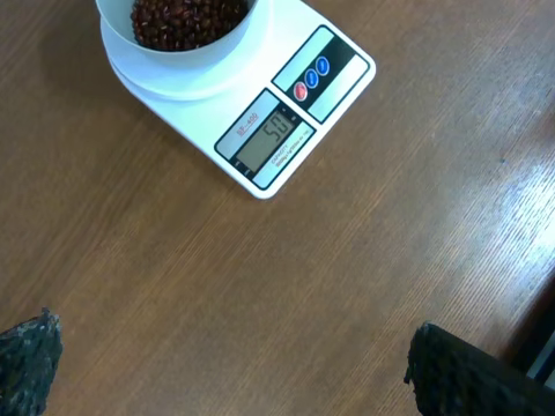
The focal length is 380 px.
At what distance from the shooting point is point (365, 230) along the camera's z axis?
0.320 meters

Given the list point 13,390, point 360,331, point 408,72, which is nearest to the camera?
point 13,390

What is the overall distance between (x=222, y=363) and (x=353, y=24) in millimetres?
316

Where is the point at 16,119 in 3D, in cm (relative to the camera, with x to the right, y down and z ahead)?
(-24.2, -8.2, 32.4)

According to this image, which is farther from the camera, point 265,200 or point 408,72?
point 408,72

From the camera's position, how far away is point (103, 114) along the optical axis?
0.327m

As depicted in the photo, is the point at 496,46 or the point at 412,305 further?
the point at 496,46

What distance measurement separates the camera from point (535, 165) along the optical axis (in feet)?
1.094

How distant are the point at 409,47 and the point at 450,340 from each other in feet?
1.049

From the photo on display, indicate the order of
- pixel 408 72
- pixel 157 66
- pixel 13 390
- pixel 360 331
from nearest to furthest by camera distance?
pixel 13 390 < pixel 157 66 < pixel 360 331 < pixel 408 72

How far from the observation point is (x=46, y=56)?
1.098ft

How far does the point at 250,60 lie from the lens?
0.304 m

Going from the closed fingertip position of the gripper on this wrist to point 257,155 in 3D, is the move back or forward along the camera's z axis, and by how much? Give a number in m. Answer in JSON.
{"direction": "forward", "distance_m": 0.213}

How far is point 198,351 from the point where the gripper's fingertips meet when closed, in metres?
0.229

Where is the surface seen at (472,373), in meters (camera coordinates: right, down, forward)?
(0.039, 0.033, 0.078)

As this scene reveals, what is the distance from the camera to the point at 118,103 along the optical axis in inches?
12.97

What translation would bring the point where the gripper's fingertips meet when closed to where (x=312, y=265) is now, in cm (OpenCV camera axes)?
(3.8, 1.3, 22.0)

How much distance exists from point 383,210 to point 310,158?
0.075 m

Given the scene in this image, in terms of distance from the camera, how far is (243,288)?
309 millimetres

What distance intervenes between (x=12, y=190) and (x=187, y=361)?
0.218 m

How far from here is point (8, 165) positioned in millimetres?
318

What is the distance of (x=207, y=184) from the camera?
32.1 centimetres

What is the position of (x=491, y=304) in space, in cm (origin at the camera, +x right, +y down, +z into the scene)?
(17.0, 7.7, 31.6)

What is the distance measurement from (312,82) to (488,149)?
0.523 feet

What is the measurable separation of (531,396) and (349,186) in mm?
264

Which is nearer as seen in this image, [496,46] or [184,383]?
[184,383]

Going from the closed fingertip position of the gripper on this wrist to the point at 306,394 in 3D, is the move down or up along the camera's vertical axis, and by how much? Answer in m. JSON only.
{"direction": "down", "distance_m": 0.114}
